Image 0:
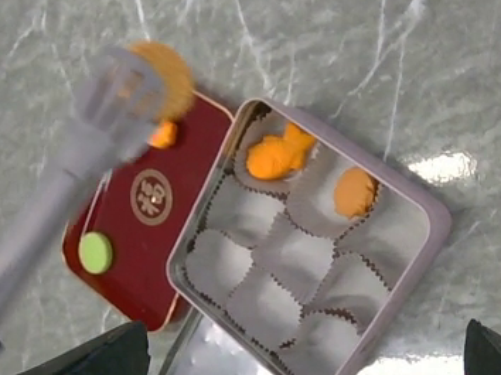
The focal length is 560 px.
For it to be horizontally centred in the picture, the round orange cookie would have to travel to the right.
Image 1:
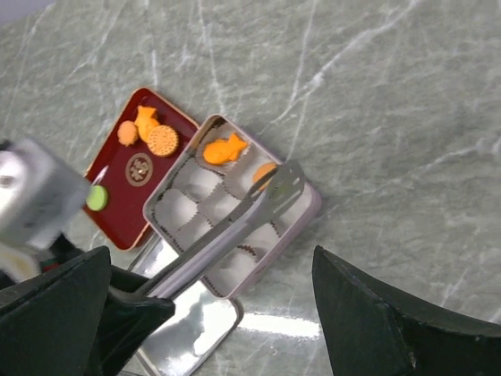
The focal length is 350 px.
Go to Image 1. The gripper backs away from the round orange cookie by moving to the right.
